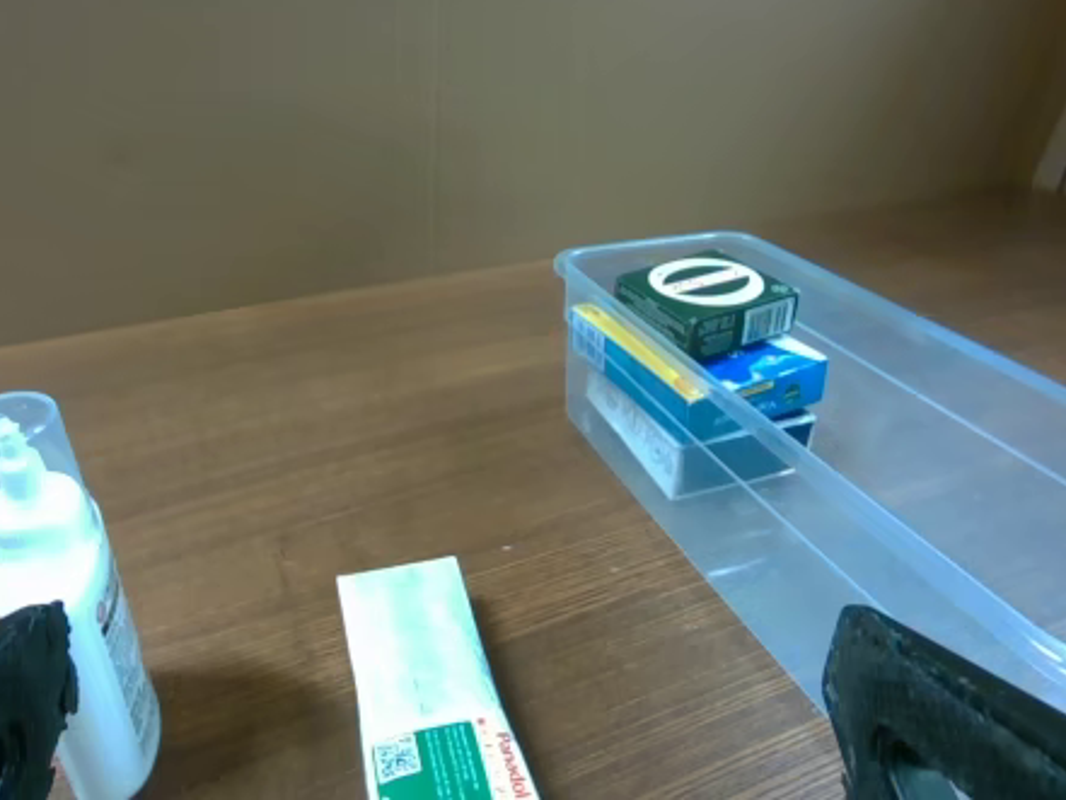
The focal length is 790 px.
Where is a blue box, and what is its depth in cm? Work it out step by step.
Position in the image: (772, 373)
Edge pixels: (590, 364), (819, 400)
Apparent span = √((819 − 590)² + (400 − 364)²) = 232 px
Real span ≈ 11.3 cm
Distance from the camera = focal length × real span ÷ apparent span = 790 × 11.3 ÷ 232 = 38.5 cm
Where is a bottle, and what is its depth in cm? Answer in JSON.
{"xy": [3, 436], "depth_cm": 20.8}
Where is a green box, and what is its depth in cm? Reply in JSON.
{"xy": [707, 300], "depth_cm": 37.3}
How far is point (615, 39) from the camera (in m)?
0.631
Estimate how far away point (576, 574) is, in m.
0.357
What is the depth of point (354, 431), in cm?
46.2
